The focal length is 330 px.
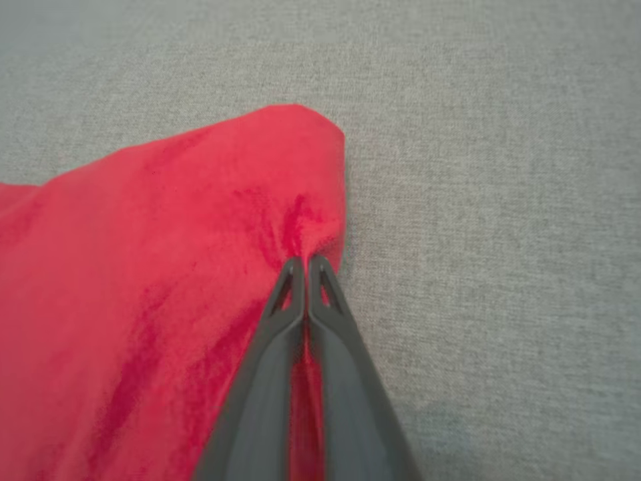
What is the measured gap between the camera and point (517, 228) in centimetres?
13.7

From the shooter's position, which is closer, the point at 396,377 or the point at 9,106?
the point at 396,377

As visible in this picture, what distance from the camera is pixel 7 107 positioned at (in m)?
0.204

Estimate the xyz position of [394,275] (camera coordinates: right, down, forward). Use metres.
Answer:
(0.029, 0.014, 0.134)

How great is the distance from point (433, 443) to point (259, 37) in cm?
22.5

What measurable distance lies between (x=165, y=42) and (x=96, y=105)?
6.3 centimetres

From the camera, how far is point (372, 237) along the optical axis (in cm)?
14.0

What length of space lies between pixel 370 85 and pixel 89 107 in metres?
0.170

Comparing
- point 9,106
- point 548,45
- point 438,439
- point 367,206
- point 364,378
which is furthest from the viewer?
point 9,106

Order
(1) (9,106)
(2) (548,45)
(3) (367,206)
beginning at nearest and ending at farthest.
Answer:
(3) (367,206), (2) (548,45), (1) (9,106)

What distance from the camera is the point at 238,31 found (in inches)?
8.04

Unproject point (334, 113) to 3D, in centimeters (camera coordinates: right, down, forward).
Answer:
(0.7, -6.4, 16.7)

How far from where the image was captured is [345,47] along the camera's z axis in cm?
18.7

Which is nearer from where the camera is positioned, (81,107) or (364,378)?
(364,378)

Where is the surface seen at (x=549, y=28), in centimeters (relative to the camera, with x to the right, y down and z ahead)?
(12.3, -11.4, 18.1)

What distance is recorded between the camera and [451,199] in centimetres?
14.4

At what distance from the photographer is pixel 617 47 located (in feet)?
0.561

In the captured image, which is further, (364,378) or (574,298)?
(574,298)

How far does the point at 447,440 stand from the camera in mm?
114

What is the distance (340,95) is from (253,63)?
0.192 feet

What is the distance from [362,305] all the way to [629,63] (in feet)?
0.589

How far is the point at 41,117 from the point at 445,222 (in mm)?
247

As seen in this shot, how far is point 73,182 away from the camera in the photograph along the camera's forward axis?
0.141 metres
